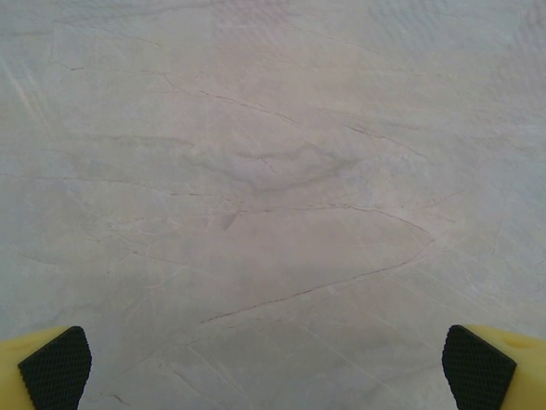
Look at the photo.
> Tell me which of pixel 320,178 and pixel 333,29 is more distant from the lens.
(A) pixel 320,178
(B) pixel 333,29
(B)
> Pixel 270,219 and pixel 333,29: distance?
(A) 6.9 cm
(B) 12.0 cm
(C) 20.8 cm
(C)
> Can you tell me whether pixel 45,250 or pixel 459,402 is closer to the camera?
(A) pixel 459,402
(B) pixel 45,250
(A)
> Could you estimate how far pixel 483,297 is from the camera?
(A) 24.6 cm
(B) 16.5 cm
(B)
